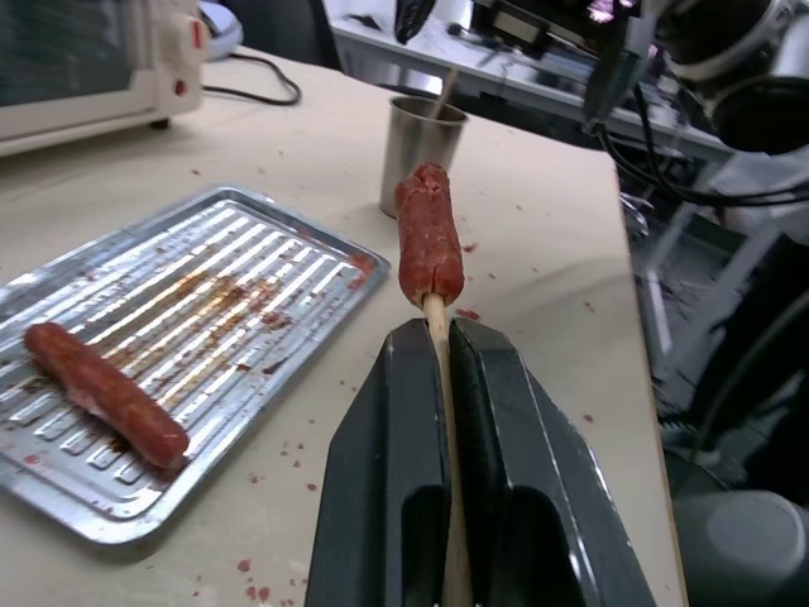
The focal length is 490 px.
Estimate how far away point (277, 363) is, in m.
0.24
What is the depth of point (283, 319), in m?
0.27
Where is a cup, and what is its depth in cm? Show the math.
Pixel: (420, 152)
Endpoints: (384, 155), (451, 163)
Size in the image = sqrt((451 - 384)^2 + (163 - 155)^2) = 67 px
Physical size ≈ 5.3 cm
Distance = focal length * physical size / size in the image = 490 * 5.3 / 67 = 38.8 cm
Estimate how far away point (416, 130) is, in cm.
36.0
